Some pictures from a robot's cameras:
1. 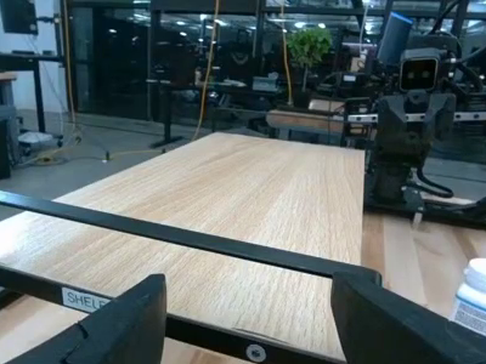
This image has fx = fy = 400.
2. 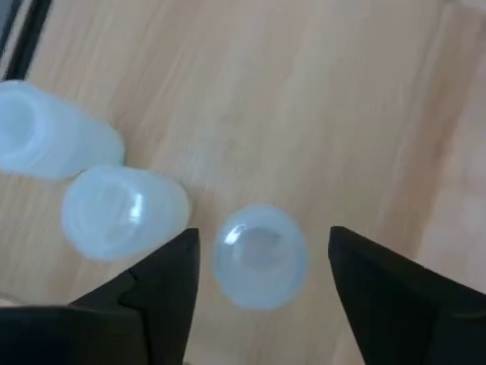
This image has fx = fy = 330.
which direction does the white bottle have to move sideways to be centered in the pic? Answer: right
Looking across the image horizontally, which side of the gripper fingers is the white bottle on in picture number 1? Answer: right
